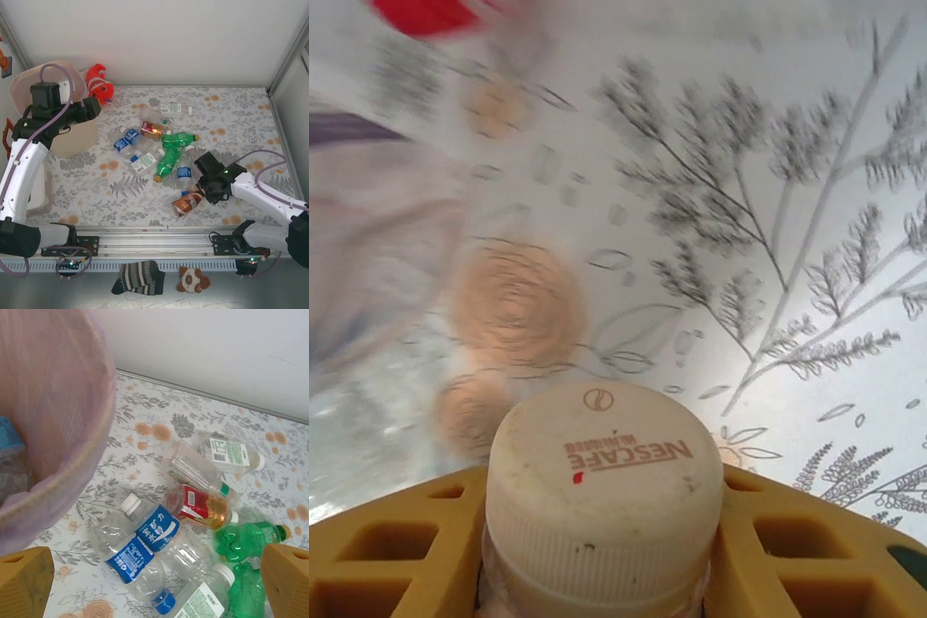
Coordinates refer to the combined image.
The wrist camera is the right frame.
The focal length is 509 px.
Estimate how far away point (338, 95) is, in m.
0.127
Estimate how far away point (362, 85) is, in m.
0.125
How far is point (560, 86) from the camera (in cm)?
11.5
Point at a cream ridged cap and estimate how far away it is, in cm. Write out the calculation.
Location: (599, 483)
Edge pixels: (485, 499), (723, 499)
Apparent size = 723 - 485 = 238 px
Physical size ~ 3.2 cm
Distance from the camera = focal length * physical size / apparent size = 509 * 3.2 / 238 = 6.8 cm
